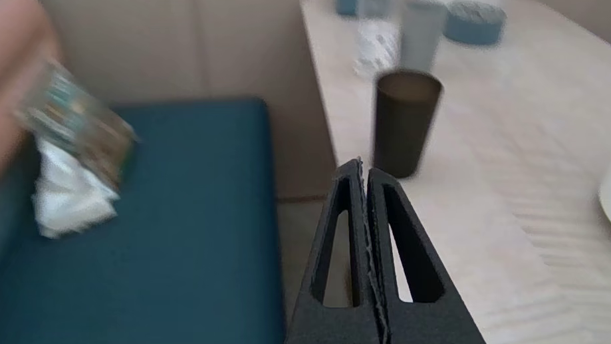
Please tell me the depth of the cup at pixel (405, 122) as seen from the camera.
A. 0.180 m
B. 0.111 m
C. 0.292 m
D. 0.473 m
D.
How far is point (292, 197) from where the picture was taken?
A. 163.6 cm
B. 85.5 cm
A.
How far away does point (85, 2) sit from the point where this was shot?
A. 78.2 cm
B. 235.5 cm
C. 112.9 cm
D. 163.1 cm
C.
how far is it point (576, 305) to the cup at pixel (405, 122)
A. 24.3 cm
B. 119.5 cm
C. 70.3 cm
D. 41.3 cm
A.
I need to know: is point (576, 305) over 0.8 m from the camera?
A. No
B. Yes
A.
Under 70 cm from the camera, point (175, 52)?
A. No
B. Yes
A.
